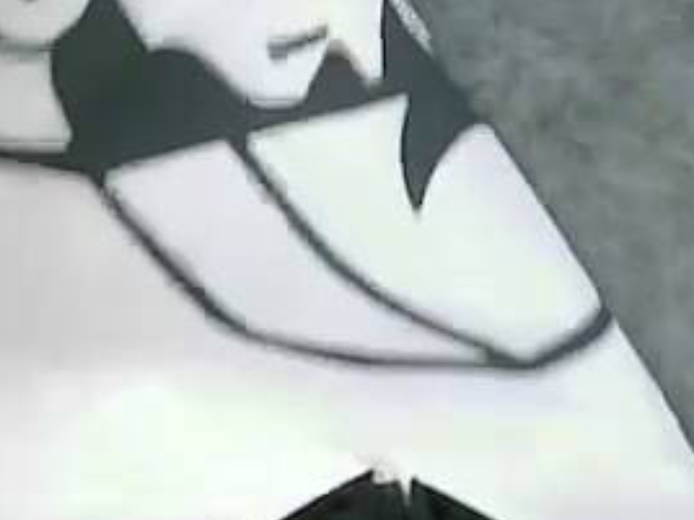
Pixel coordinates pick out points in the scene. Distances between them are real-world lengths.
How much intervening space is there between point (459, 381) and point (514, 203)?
33mm

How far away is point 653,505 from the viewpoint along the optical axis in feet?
0.69

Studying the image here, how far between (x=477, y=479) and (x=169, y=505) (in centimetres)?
5.4

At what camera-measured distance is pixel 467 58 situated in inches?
8.02

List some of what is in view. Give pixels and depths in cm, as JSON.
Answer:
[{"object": "white cloth", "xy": [187, 397], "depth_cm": 20.2}]

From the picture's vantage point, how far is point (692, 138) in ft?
0.69

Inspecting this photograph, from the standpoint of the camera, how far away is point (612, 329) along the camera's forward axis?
0.21 metres

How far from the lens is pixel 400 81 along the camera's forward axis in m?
0.20

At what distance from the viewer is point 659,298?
21.1 centimetres

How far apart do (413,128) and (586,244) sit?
3.7 centimetres

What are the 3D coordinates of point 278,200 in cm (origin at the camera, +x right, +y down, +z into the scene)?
(-1.1, -1.0, 20.1)

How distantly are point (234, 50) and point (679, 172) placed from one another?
81 mm

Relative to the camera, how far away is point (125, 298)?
0.20m

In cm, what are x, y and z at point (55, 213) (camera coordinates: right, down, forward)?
(-4.6, -0.7, 19.7)

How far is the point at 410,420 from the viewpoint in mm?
206
